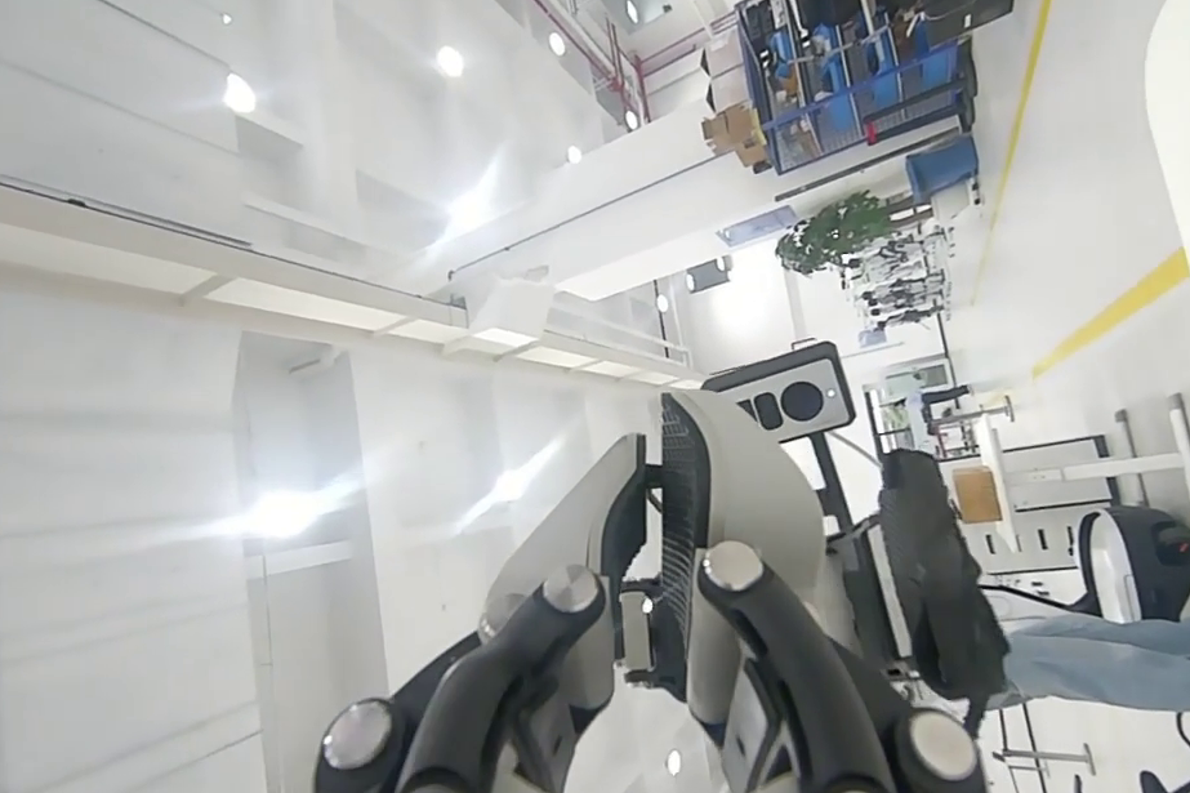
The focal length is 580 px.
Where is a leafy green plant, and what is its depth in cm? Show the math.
Location: (850, 225)
Endpoints: (785, 267), (884, 205)
Apparent size = sqrt((884 - 785)**2 + (267 - 205)**2) = 117 px
Physical size ~ 109.6 cm
Distance from the camera = focal length * physical size / apparent size = 580 * 109.6 / 117 = 543.3 cm
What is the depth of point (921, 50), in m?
4.166
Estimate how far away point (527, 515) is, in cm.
604.6
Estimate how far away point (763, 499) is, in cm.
10.2
